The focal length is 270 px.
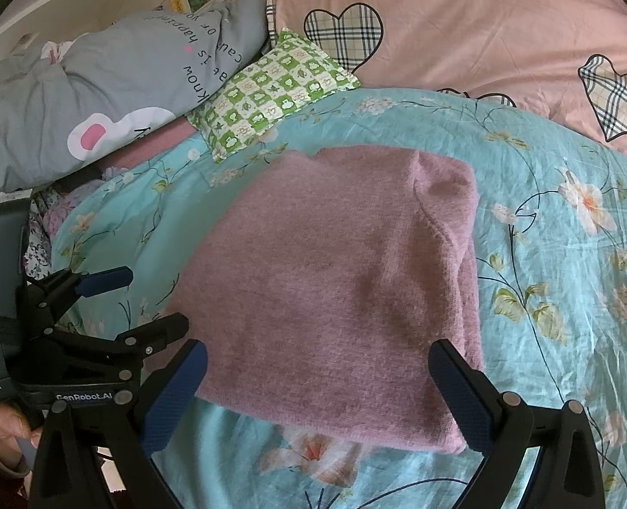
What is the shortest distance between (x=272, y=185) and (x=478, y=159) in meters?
0.280

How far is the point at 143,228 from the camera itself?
1.172ft

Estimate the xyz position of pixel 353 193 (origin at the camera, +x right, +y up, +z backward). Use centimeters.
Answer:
(3.1, 4.8, -20.7)

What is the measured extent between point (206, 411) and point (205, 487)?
6.2 cm

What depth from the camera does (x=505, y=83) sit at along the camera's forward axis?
1.122 ft

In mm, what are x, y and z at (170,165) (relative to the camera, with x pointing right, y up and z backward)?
(-304, 192, -498)

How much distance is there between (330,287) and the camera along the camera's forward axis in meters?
0.155

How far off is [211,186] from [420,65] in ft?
1.552

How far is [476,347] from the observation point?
0.135m

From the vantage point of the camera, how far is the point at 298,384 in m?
0.131

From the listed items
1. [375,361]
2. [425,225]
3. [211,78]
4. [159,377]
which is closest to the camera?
[159,377]

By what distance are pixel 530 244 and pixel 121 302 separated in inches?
18.10

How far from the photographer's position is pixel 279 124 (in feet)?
1.678

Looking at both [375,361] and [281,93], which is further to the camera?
[281,93]

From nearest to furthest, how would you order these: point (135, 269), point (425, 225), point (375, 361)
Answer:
1. point (375, 361)
2. point (425, 225)
3. point (135, 269)

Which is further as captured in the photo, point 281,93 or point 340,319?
point 281,93

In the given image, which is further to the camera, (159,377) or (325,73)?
(325,73)

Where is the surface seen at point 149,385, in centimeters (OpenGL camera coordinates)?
(-5.4, -4.2, -6.8)

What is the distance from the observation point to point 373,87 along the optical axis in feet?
1.735

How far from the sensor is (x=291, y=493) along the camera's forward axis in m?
0.122

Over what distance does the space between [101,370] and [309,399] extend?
10.4 cm

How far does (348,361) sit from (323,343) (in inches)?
0.67

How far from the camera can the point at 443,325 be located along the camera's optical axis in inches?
4.96
